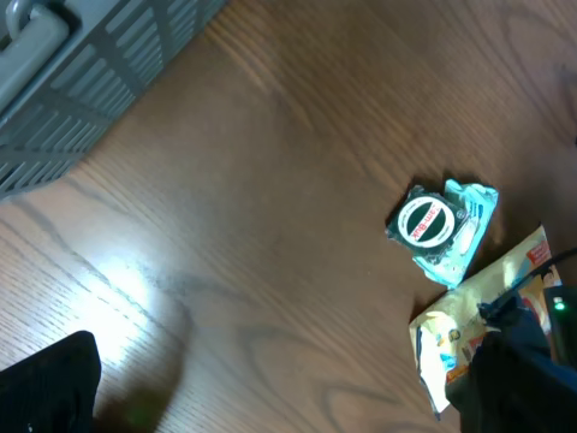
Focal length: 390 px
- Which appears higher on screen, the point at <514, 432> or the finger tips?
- the finger tips
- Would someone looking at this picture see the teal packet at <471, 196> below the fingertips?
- no
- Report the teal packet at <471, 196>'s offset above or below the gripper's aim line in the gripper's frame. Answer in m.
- down: 0.093m
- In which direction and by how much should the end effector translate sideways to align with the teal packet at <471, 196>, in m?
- right: 0.203m
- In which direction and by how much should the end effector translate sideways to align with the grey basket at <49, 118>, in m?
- left: 0.125m
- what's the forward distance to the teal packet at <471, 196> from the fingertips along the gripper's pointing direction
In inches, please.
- 12.5in
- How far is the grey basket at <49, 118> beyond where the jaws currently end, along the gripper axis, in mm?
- 138mm
